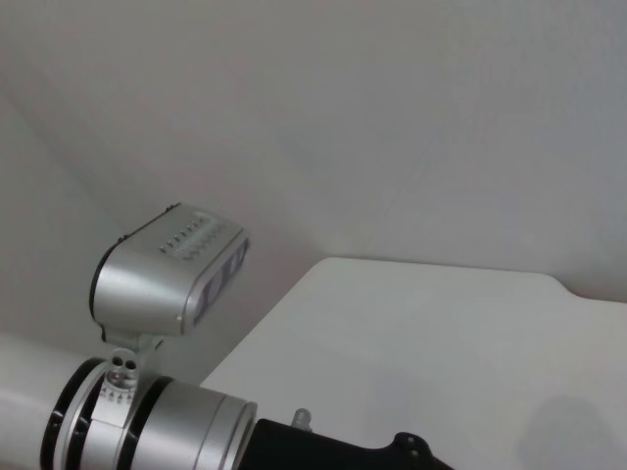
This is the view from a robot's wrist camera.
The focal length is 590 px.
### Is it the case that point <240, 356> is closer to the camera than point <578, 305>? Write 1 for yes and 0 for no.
0

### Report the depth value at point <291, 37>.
Its depth is about 0.54 m.

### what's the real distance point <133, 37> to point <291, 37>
About 0.32 m, straight-line.

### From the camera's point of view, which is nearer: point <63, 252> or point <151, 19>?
Point <151, 19> is nearer.

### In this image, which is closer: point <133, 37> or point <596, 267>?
Point <596, 267> is in front.

